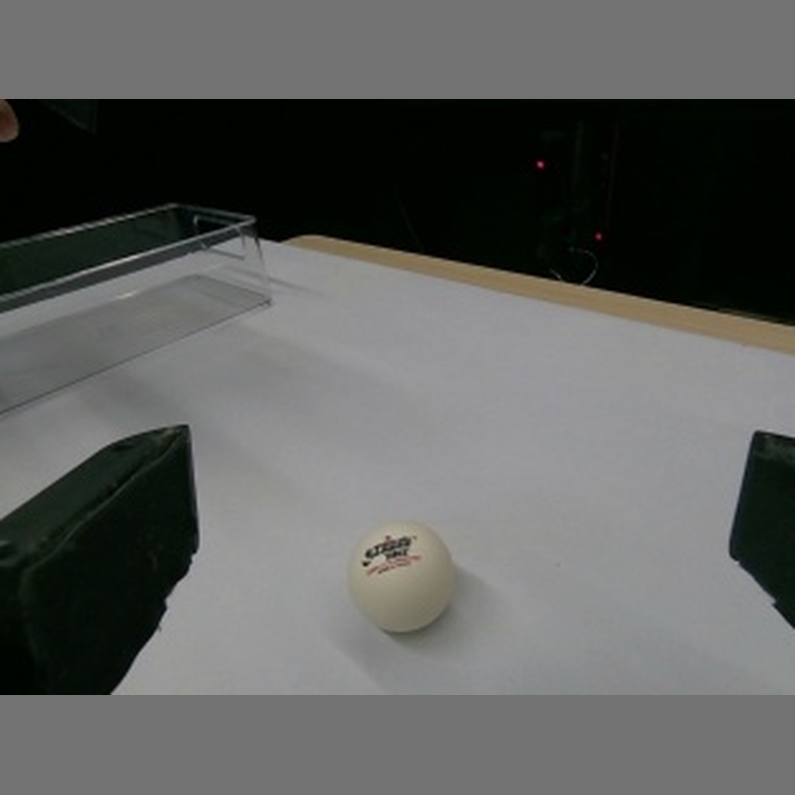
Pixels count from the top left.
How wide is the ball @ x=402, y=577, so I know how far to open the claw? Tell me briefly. Just about 37 mm.
